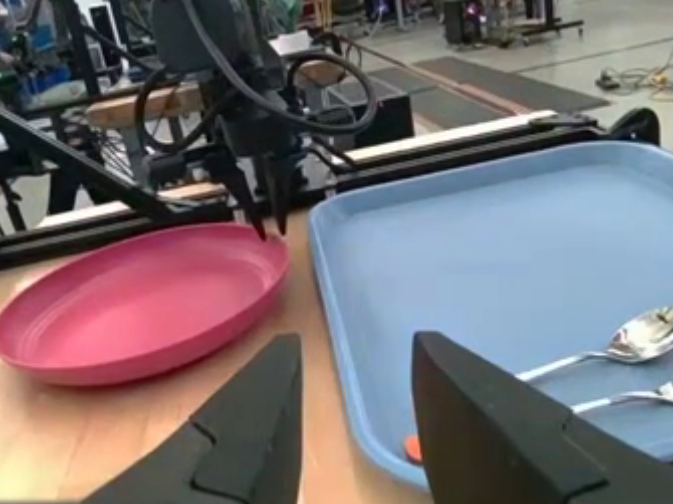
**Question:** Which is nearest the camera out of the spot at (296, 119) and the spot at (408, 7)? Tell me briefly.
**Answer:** Looks like the spot at (296, 119).

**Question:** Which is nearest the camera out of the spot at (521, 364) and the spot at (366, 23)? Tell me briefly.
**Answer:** Looks like the spot at (521, 364).

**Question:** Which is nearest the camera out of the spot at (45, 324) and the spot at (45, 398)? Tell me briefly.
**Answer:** Looks like the spot at (45, 398).

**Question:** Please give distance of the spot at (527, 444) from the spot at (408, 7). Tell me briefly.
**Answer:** I'd say 587.8 cm.

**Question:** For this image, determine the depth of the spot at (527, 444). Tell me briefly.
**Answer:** 6.9 cm, roughly.

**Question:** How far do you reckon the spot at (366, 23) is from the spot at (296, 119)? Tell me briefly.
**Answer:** Around 527.2 cm.

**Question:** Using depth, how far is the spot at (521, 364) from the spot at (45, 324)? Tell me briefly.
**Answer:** Looks like 41.4 cm.

